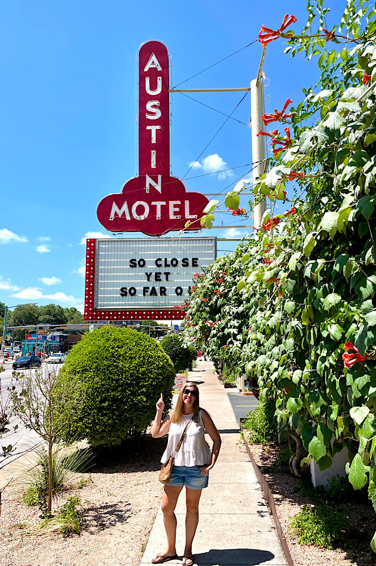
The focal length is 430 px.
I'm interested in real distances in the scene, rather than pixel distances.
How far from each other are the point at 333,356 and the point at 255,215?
5.62 metres

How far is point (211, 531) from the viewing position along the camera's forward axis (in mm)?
4492

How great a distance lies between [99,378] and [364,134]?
5750 mm

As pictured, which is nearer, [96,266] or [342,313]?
[342,313]

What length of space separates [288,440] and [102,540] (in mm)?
3345

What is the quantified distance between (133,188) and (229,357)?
5409mm

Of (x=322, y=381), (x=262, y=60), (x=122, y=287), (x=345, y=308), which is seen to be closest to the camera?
(x=345, y=308)

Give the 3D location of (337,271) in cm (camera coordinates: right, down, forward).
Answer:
(74, -5, 214)

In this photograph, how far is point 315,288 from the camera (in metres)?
2.22

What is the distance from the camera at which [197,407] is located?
13.4 ft

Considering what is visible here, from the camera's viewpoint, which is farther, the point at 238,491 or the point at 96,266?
the point at 96,266

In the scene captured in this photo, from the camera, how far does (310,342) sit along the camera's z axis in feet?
7.83

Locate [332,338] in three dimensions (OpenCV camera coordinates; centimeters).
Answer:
(67, 26, 202)

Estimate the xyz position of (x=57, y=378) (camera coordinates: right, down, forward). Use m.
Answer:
(-2.01, 1.48, 6.68)

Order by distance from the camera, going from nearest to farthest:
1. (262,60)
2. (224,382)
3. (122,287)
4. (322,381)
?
(322,381) → (262,60) → (122,287) → (224,382)

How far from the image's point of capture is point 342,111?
209 cm

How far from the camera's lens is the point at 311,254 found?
2564 mm

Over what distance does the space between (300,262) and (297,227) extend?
414mm

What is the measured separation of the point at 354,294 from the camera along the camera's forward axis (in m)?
2.20

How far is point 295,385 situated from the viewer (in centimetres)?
252

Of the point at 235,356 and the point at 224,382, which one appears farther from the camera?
the point at 224,382

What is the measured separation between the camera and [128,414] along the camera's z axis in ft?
22.2

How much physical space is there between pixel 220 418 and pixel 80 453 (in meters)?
4.86
